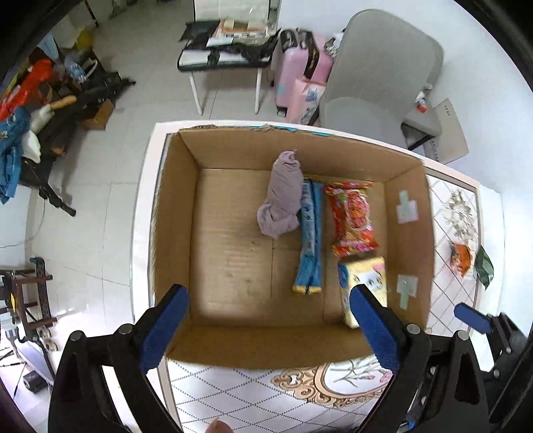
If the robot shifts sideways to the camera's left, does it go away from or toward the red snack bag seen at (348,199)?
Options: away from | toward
away from
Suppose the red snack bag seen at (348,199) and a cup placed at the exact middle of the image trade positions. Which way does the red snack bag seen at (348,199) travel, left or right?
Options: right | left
left
